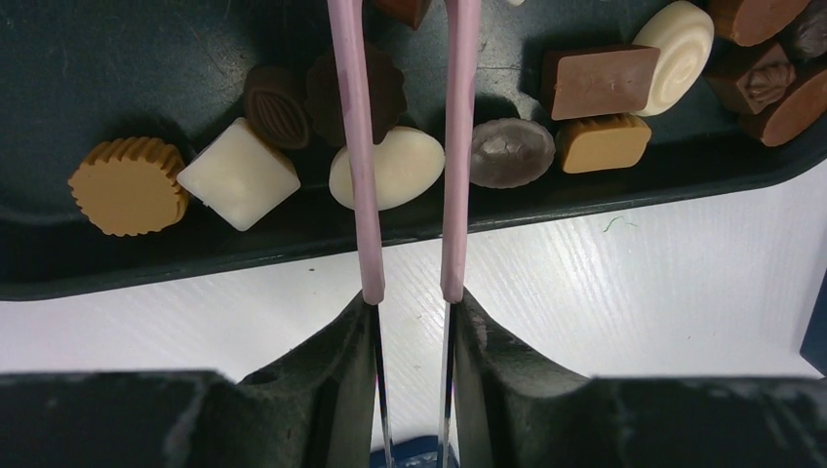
To slide the tray at (122, 68) away from the centre of the photo, which side of it should I push, left or right? Answer in JSON.
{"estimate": "right"}

For the tray at (122, 68) to come late in a sideways sweep across the picture, which side should the sweep start on, right or left? Answer in JSON.
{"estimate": "right"}

